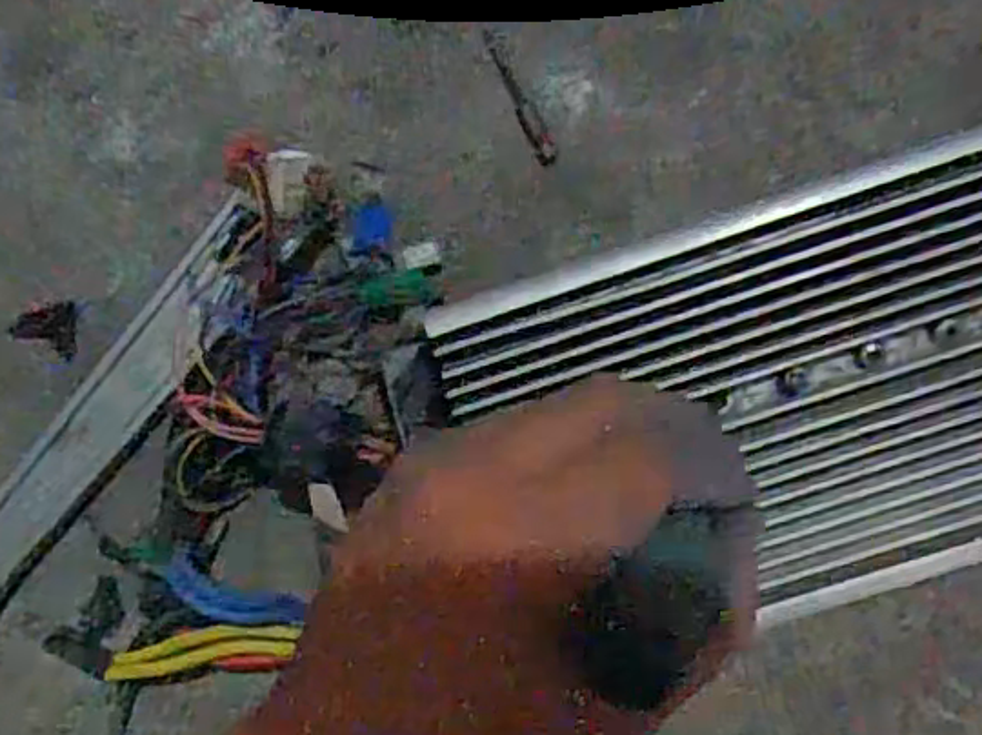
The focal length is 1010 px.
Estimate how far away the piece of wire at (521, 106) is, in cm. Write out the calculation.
Edge pixels: (485, 29), (553, 163)
Actual span ~ 6.2 cm
Span in pixels = sqrt((553 - 485)**2 + (163 - 29)**2) = 150 px
Depth = focal length * actual span / span in pixels = 1010 * 6.2 / 150 = 41.7 cm
